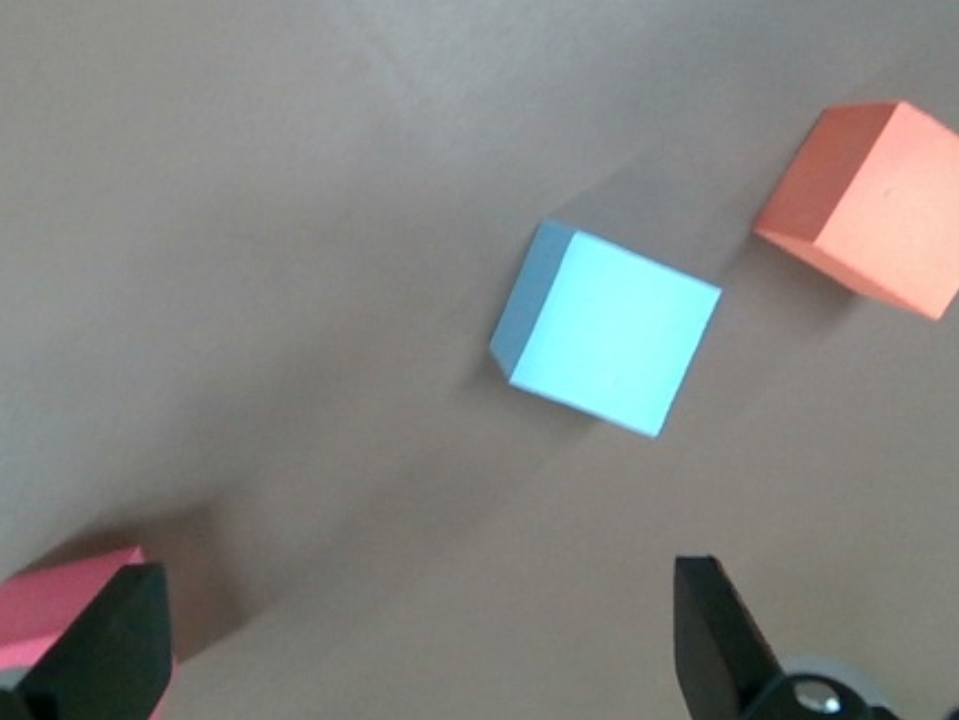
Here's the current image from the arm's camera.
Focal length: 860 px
In image terms, the vertical direction the orange cube at x=889, y=202 must move to reach the light blue block at x=599, y=331 is down.
In this picture, the light blue block at x=599, y=331 is positioned, with respect to the red block at x=34, y=608, to the right.
Along the image's vertical axis, the red block at x=34, y=608 is displaced from the orange cube at x=889, y=202 in this direction: down.
Which way the orange cube at x=889, y=202 moves to reach the light blue block at x=599, y=331, left or right in the image: left.
